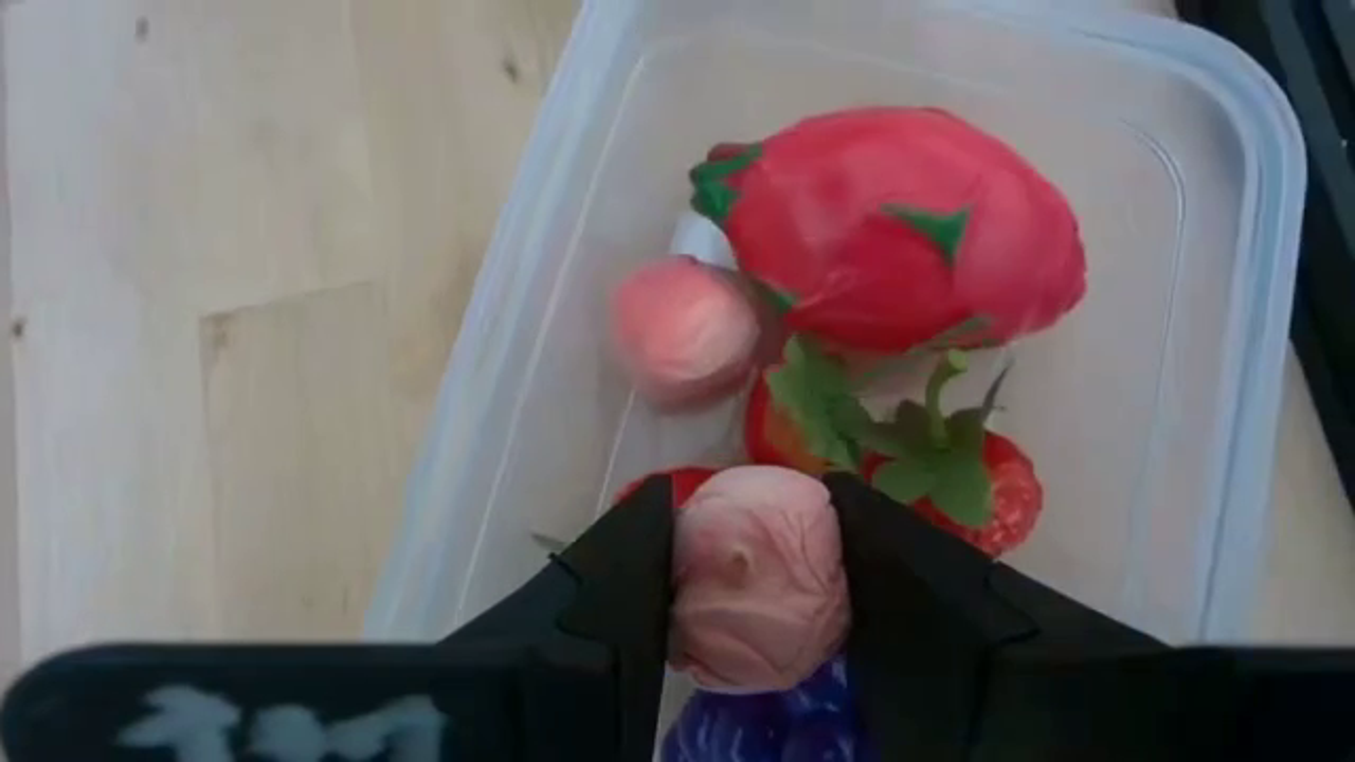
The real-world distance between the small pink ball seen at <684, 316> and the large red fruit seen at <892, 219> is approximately 0.041 m.
